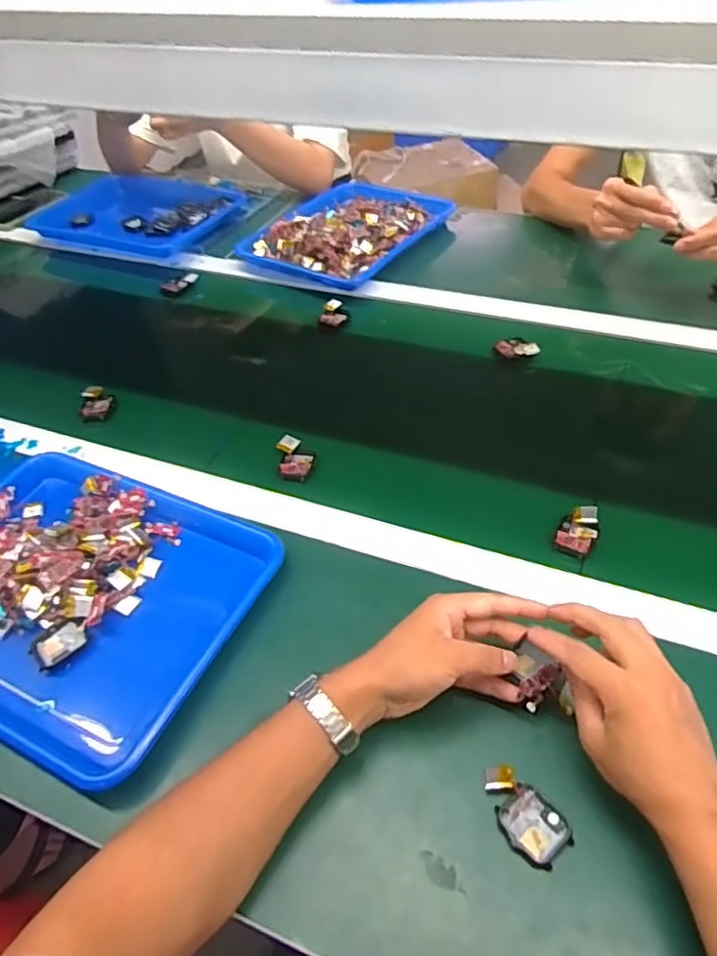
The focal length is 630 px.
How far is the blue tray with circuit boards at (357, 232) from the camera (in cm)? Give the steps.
Edges: (235, 254), (454, 208)
Physical size: about 37.9 cm
Size in pixels = sqrt((454 - 235)^2 + (254 - 208)^2) = 224 px
Depth = focal length * physical size / size in pixels = 630 * 37.9 / 224 = 106.6 cm
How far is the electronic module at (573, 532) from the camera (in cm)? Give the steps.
Edges: (580, 505), (580, 559)
Physical size: about 5.2 cm
Size in pixels = 559 - 505 = 54 px
Depth = focal length * physical size / size in pixels = 630 * 5.2 / 54 = 60.7 cm
